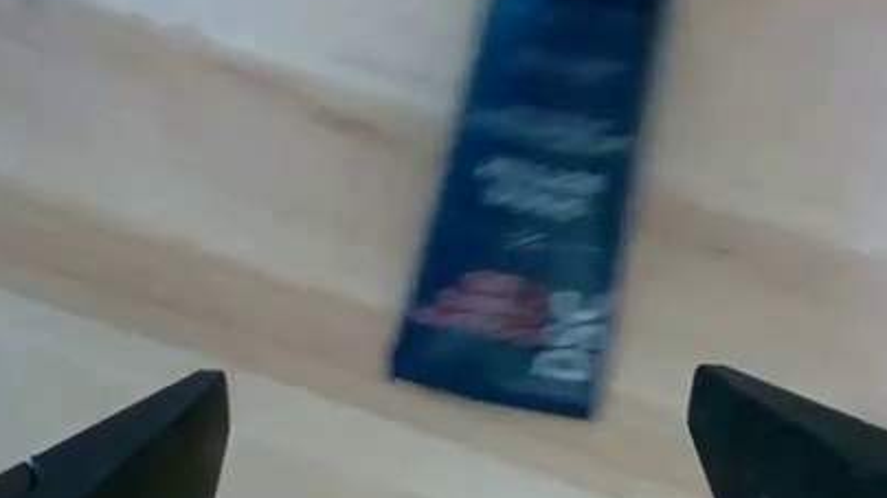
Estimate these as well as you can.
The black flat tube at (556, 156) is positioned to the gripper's right.
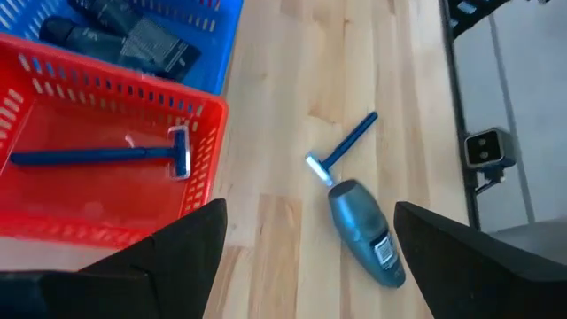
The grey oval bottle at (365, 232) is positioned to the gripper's right.
